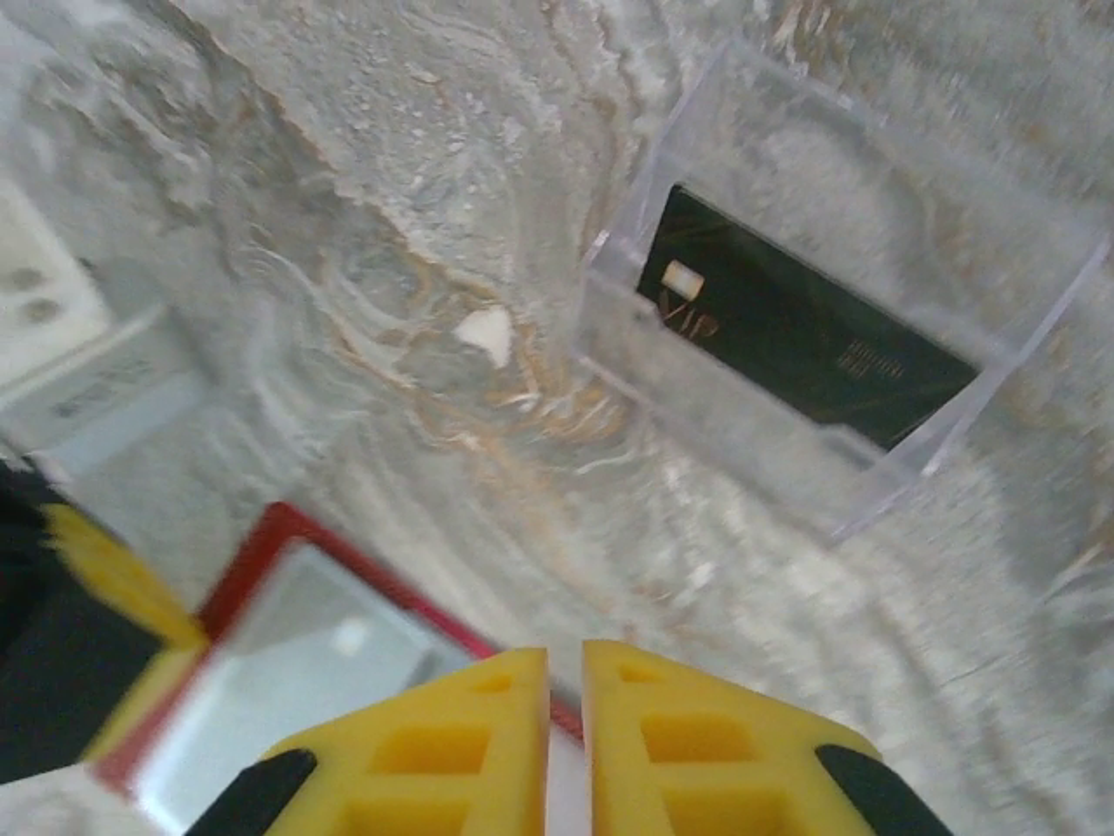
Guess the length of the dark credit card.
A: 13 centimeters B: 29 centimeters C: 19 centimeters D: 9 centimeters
D
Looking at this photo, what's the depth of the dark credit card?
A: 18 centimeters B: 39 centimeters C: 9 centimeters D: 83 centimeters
A
